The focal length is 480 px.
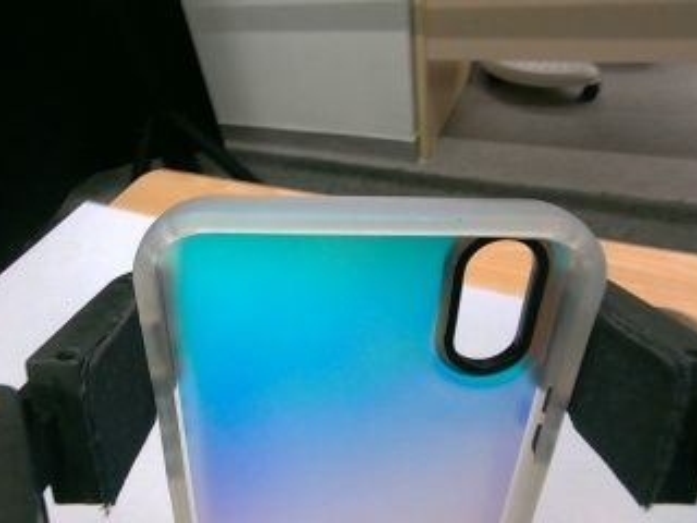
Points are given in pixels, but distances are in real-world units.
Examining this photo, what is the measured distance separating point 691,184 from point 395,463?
61.37 inches

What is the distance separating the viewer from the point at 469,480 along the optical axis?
0.09 metres

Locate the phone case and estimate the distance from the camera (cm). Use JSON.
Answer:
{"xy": [332, 360], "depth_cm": 8.0}

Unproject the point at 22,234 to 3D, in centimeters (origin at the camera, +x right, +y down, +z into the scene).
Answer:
(-91.3, -7.6, 125.3)

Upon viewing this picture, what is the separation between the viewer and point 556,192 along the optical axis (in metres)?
1.38

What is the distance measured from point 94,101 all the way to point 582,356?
5.072 feet

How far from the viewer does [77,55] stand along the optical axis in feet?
4.08

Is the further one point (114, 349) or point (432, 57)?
point (432, 57)

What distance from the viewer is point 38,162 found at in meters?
1.24

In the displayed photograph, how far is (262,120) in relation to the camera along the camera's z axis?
5.577 ft

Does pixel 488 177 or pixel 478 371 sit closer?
pixel 478 371

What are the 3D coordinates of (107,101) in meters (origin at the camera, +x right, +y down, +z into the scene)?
(-0.721, -0.480, 1.358)

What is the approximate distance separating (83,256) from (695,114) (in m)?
1.79

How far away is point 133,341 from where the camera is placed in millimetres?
72

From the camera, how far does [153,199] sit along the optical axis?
523mm

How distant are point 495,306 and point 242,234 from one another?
30.0 cm

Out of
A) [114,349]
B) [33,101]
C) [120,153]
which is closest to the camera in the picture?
[114,349]

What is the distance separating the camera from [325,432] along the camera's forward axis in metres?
0.09
